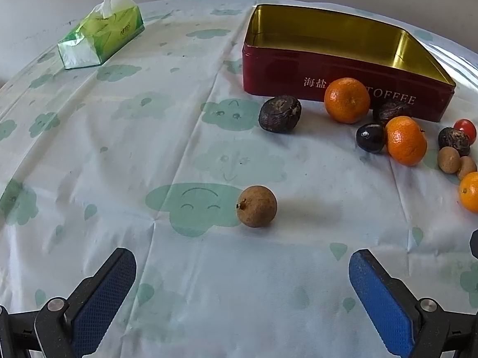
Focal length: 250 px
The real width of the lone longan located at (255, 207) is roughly 2.4 cm.
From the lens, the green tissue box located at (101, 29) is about 29.4 cm away.
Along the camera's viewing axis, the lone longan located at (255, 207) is 14.3 cm out.
